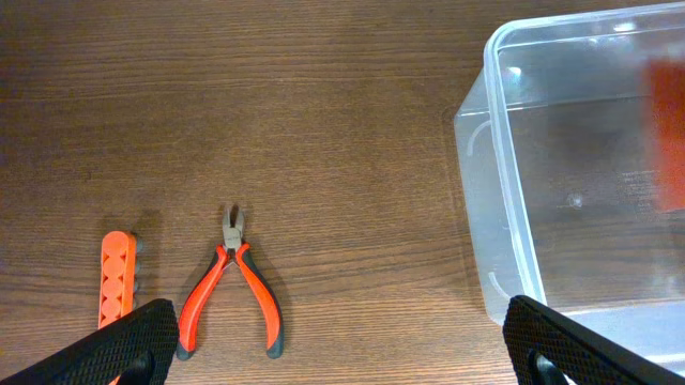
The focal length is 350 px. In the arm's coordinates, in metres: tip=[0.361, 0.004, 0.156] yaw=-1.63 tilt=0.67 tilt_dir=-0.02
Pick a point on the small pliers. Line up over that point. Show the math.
Small pliers: pixel (233, 247)
Spot straight below the gripper: (348, 286)
Error right in the picture ~ -0.085 m
Error up in the picture ~ 0.027 m
Picture right, in the arm's axes = (cos(yaw), sin(yaw)) = (cos(-1.63), sin(-1.63)) = (-0.059, -0.998)
Picture up, in the arm's axes = (-sin(yaw), cos(yaw)) = (0.998, -0.059)
Move = error right * picture right + error up * picture up = -0.085 * (-0.059, -0.998) + 0.027 * (0.998, -0.059) = (0.032, 0.083) m
Goal = tip + move = (0.361, 0.004) + (0.032, 0.083) = (0.393, 0.087) m
Distance to move = sqrt(0.032**2 + 0.083**2) = 0.089 m
Lined up to begin with (within 0.02 m)? 0.089 >= 0.02, so no
